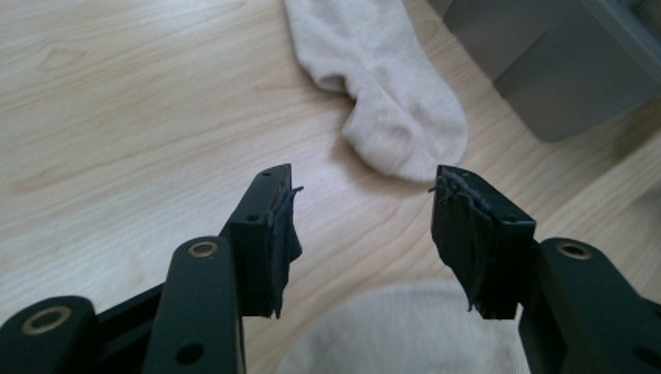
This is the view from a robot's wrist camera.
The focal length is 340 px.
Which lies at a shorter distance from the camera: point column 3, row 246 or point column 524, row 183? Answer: point column 3, row 246
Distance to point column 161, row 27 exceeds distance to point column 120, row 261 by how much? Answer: around 46 mm
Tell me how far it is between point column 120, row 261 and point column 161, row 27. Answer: around 130 mm
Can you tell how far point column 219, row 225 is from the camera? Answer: around 157 mm
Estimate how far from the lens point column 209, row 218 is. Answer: around 157 mm
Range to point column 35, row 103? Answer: around 158 mm
